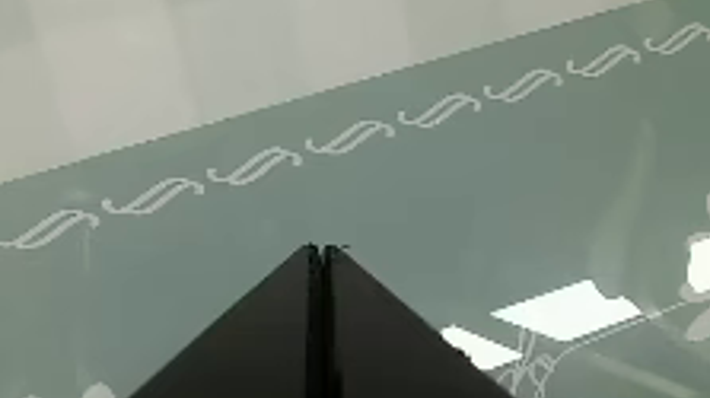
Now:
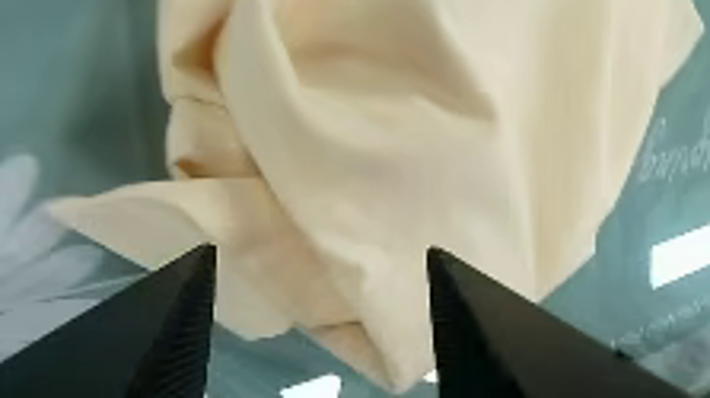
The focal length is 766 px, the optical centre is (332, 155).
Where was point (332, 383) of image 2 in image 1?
out of view
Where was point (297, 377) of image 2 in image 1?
out of view
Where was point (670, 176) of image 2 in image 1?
out of view
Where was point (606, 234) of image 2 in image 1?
out of view
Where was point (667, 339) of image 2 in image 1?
out of view
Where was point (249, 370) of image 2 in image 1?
out of view
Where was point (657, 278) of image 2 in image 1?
out of view
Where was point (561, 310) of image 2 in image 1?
out of view
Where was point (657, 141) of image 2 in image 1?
out of view
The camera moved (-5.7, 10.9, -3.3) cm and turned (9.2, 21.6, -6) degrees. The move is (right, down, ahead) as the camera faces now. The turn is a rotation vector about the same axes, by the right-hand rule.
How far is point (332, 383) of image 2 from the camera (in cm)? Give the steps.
Match in image 1: out of view, so can't triangulate
Depth: about 34.0 cm
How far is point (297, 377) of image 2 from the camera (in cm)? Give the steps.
Match in image 1: out of view, so can't triangulate
Depth: about 32.8 cm
